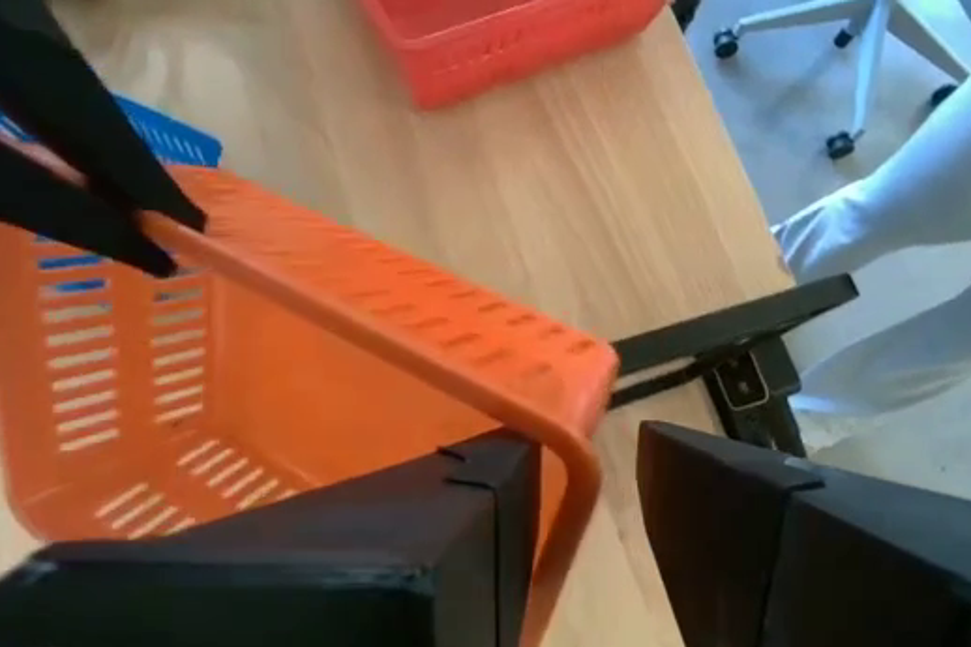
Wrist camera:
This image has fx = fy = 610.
- hand-cam up/down offset from the gripper's centerline to the blue basket at (180, 143): up: 1.8 inches
- the orange basket at (218, 387) depth along approach from fingertips: 4.0 inches
- depth of the blue basket at (180, 143): 14.7 inches
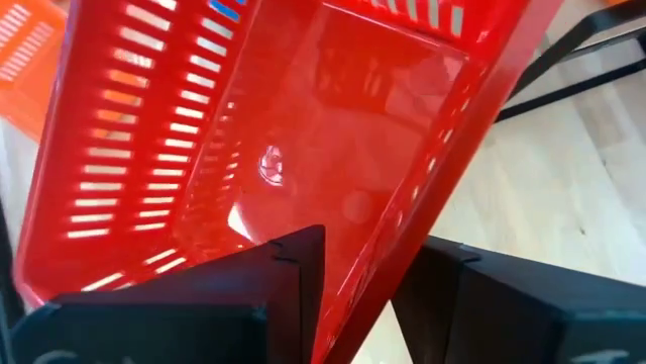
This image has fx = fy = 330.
- hand-cam up/down offset from the gripper's centerline to the red basket at (256, 119): up: 0.9 inches
- the red basket at (256, 119) depth along approach from fingertips: 4.6 inches
